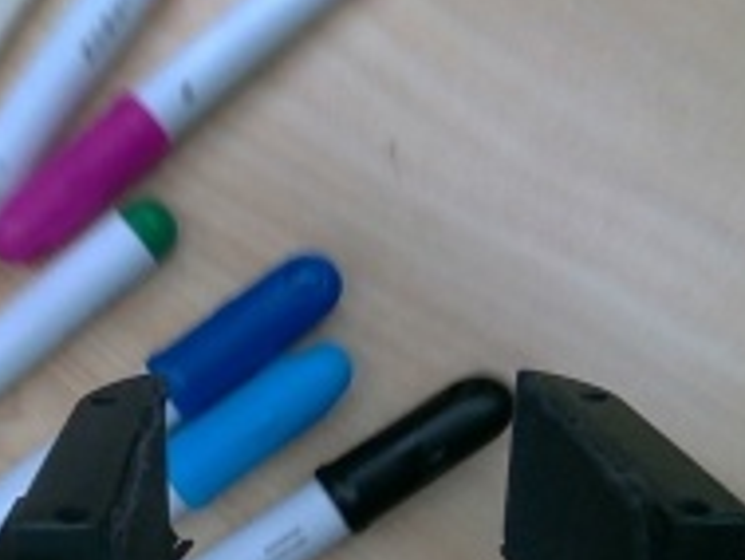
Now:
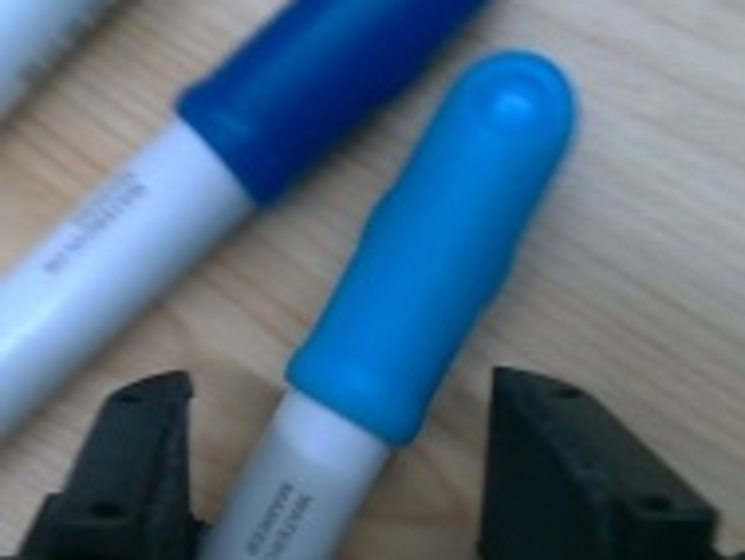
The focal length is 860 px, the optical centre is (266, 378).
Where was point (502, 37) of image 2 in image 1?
[331, 331]
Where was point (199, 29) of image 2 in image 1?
[164, 309]
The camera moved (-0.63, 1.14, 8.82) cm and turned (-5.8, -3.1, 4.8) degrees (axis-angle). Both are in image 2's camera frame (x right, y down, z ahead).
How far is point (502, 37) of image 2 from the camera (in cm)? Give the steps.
In image 1: (331, 331)
Lens distortion: small
Without the rotation = (331, 331) rotated by (5.8, 3.1, -4.8) degrees = (371, 235)
Disparity in y = 235 - 37 = 198 px
Pixels from centre = 235 - 378 = -143 px
Depth = (focal length * move down - pixels from centre * move ahead) / disparity = (860 * 1.14 - (-143) * 8.82) / 198 = (980.4 - (-1261.26)) / 198 = 2241.66 / 198 = 11.3 cm
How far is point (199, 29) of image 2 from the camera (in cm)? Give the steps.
In image 1: (164, 309)
Lens distortion: small
Without the rotation = (164, 309) rotated by (5.8, 3.1, -4.8) degrees = (201, 228)
Disparity in y = 228 - 29 = 199 px
Pixels from centre = 228 - 378 = -150 px
Depth = (focal length * move down - pixels from centre * move ahead) / disparity = (860 * 1.14 - (-150) * 8.82) / 199 = (980.4 - (-1323)) / 199 = 2303.4 / 199 = 11.6 cm
